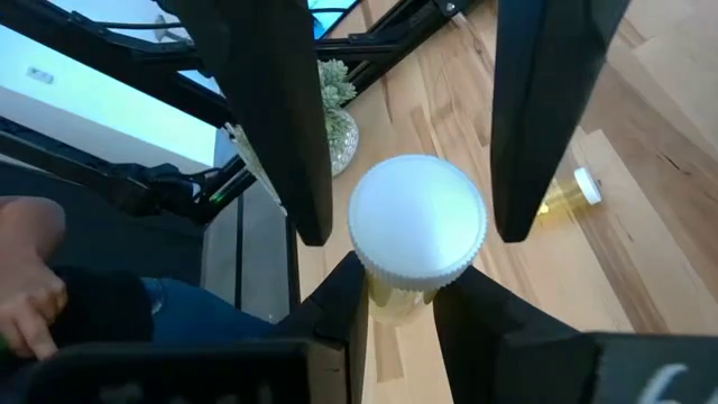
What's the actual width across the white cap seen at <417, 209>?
2.6 centimeters
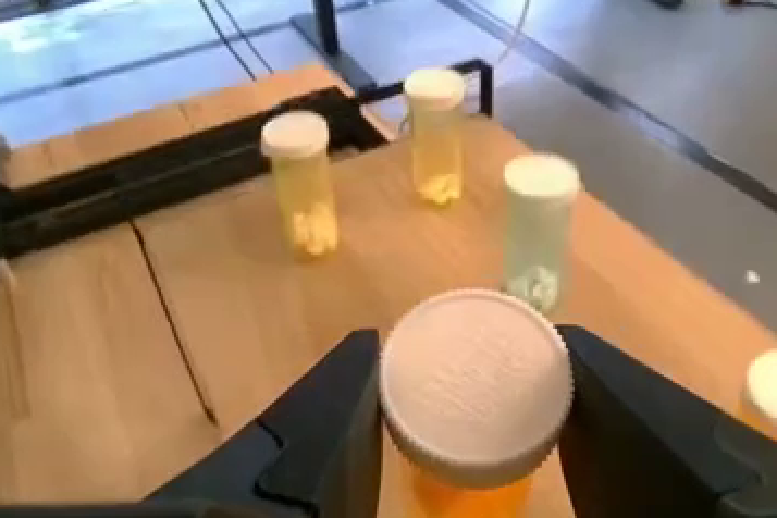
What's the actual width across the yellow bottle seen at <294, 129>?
2.2 centimeters
